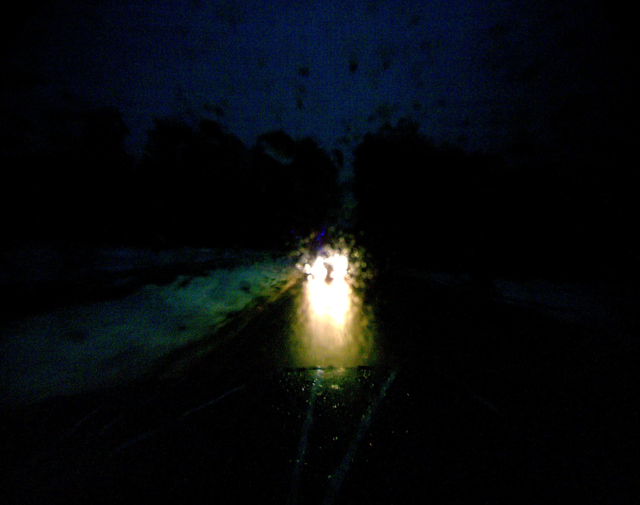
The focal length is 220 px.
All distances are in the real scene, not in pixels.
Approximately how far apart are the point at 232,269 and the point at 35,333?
6.44 m

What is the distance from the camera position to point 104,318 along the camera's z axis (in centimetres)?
355

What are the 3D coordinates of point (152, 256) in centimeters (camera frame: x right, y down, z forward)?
(-791, 8, 1053)

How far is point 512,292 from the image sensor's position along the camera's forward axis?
1502 centimetres

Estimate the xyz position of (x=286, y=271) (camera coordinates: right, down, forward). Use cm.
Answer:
(-216, 101, 1396)

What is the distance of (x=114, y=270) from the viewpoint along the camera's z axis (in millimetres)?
6507

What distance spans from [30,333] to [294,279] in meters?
10.2

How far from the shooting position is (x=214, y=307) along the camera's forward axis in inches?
211

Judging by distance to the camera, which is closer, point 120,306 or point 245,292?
point 120,306

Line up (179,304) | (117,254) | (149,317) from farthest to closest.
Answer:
1. (117,254)
2. (179,304)
3. (149,317)

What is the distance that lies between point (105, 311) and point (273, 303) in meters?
4.25

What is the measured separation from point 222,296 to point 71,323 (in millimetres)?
3129

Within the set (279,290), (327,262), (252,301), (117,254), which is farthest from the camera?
(327,262)

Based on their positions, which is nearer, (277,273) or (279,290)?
(279,290)

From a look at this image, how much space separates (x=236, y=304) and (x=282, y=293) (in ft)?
9.94

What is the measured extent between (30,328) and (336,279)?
11.7 meters

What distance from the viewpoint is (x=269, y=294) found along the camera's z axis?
8.05 m

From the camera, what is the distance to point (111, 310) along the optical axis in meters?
3.84

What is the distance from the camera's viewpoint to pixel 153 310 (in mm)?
4218

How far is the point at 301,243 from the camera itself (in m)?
49.7

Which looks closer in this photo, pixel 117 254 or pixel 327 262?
pixel 117 254

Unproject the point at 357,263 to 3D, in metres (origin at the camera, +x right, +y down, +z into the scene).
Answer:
(4.86, 1.15, 30.52)

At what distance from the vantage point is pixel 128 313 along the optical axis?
3.90 metres
